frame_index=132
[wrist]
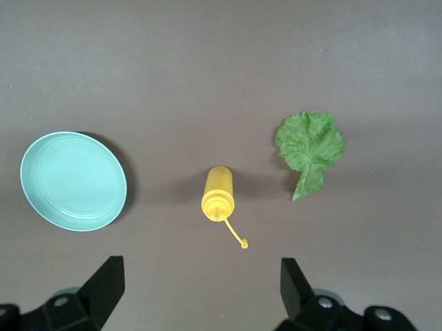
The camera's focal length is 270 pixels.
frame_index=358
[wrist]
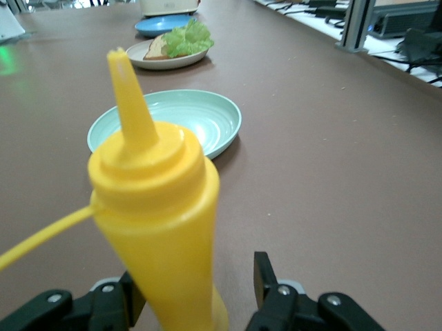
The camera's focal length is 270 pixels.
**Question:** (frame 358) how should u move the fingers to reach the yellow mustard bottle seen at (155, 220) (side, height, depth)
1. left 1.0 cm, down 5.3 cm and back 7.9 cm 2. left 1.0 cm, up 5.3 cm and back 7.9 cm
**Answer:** 2. left 1.0 cm, up 5.3 cm and back 7.9 cm

